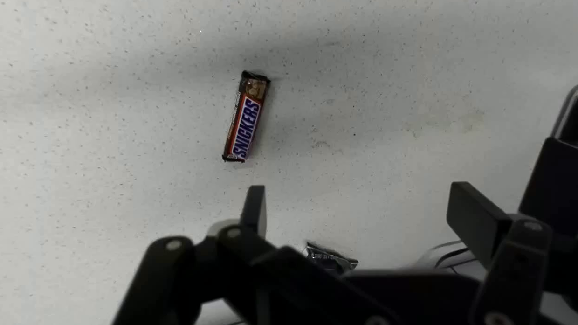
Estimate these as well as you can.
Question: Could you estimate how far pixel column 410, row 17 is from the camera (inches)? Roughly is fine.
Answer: 16

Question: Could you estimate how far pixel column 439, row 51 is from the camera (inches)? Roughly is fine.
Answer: 17

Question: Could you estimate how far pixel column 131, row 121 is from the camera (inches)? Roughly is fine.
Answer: 15

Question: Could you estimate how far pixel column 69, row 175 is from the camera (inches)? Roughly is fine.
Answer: 16

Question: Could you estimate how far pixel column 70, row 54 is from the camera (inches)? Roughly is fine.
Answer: 13

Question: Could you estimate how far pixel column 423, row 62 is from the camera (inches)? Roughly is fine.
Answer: 17

